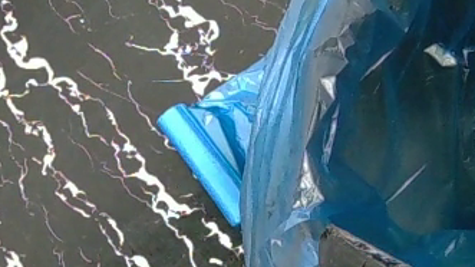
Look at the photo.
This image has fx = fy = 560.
Relative to the jaws, the side-to-side position of the small blue trash bag at (431, 116) is 15.5cm right.
Projected onto the approach axis, the distance from the fingertips to the small blue trash bag at (431, 116) comes to 14.4cm.
